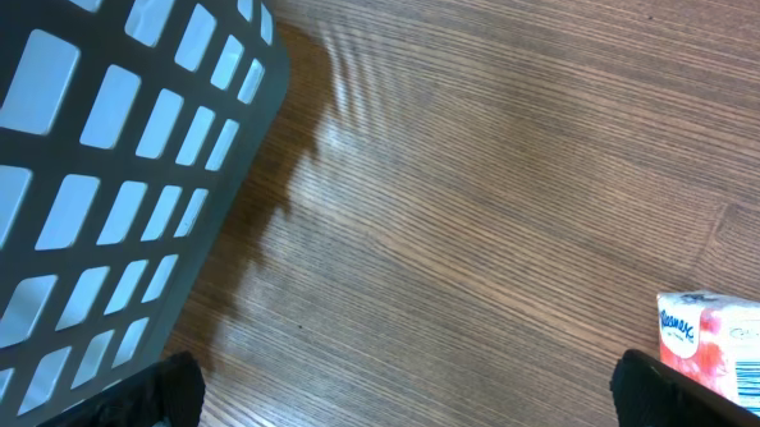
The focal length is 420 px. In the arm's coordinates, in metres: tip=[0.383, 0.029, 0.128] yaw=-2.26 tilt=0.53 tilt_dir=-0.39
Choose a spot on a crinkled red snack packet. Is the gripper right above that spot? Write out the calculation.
Crinkled red snack packet: pixel (726, 334)
Spot straight below the gripper: (450, 301)
Gap right in the image ≈ 0.113 m
Gap up in the image ≈ -0.004 m
Image right, in the arm's axes = (cos(yaw), sin(yaw)) = (cos(-2.26), sin(-2.26)) = (-0.636, -0.772)
Image up, in the arm's axes = (-sin(yaw), cos(yaw)) = (0.772, -0.636)
Move = gap right × image right + gap up × image up = 0.113 × (-0.636, -0.772) + (-0.004) × (0.772, -0.636) = (-0.075, -0.085) m
New position = tip + move = (0.383, 0.029) + (-0.075, -0.085) = (0.308, -0.056) m
Distance to move = √((-0.075)² + (-0.085)²) = 0.113 m
Lined up (within 0.02 m)? 0.113 ≥ 0.02, so no
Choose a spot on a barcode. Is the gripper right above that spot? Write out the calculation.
Barcode: pixel (758, 388)
Spot straight below the gripper: (450, 301)
Gap right in the image ≈ 0.123 m
Gap up in the image ≈ -0.023 m
Image right, in the arm's axes = (cos(yaw), sin(yaw)) = (cos(-2.26), sin(-2.26)) = (-0.636, -0.772)
Image up, in the arm's axes = (-sin(yaw), cos(yaw)) = (0.772, -0.636)
Move = gap right × image right + gap up × image up = 0.123 × (-0.636, -0.772) + (-0.023) × (0.772, -0.636) = (-0.096, -0.080) m
New position = tip + move = (0.383, 0.029) + (-0.096, -0.080) = (0.287, -0.051) m
Distance to move = √((-0.096)² + (-0.080)²) = 0.125 m
Lined up (within 0.02 m)? 0.125 ≥ 0.02, so no
